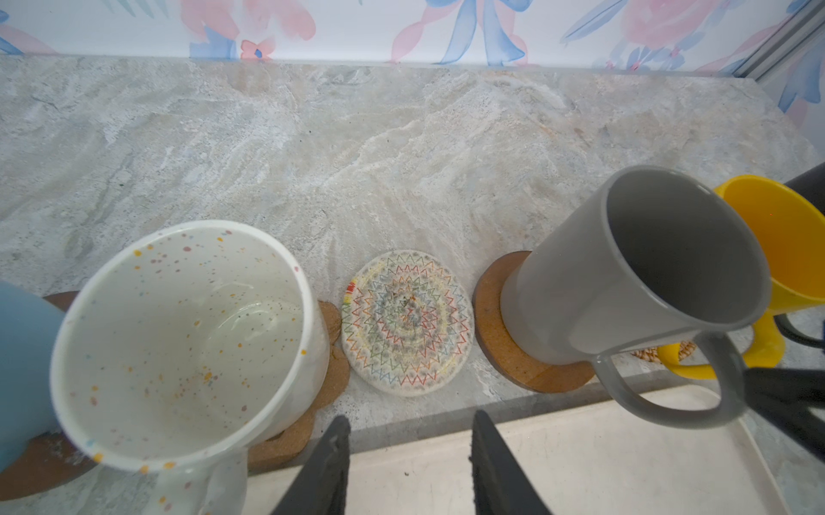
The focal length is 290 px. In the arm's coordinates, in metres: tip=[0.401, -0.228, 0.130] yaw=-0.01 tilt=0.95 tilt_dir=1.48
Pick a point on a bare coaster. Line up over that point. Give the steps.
Bare coaster: at (406, 323)
Going straight down, the gripper lands at: (382, 428)
Error right in the image ~ 0.015 m
Error up in the image ~ 0.066 m
Image right, in the arm's axes = (cos(yaw), sin(yaw)) = (cos(-0.01), sin(-0.01)) = (1.000, -0.010)
Image up, in the arm's axes = (-sin(yaw), cos(yaw)) = (0.010, 1.000)
Move = error right * image right + error up * image up = 0.015 * (1.000, -0.010) + 0.066 * (0.010, 1.000) = (0.016, 0.066) m
Target = tip + move = (0.401, -0.228) + (0.016, 0.066) = (0.417, -0.162) m
Distance to move = sqrt(0.016**2 + 0.066**2) = 0.068 m
Lined up to begin with (within 0.02 m)? 0.068 >= 0.02, so no
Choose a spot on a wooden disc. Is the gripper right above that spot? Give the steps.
Wooden disc: at (491, 321)
Going straight down, the gripper lands at: (382, 428)
Error right in the image ~ 0.081 m
Error up in the image ~ 0.069 m
Image right, in the arm's axes = (cos(yaw), sin(yaw)) = (cos(-0.01), sin(-0.01)) = (1.000, -0.010)
Image up, in the arm's axes = (-sin(yaw), cos(yaw)) = (0.010, 1.000)
Move = error right * image right + error up * image up = 0.081 * (1.000, -0.010) + 0.069 * (0.010, 1.000) = (0.082, 0.068) m
Target = tip + move = (0.401, -0.228) + (0.082, 0.068) = (0.483, -0.160) m
Distance to move = sqrt(0.082**2 + 0.068**2) = 0.107 m
Lined up (within 0.02 m)? 0.107 >= 0.02, so no
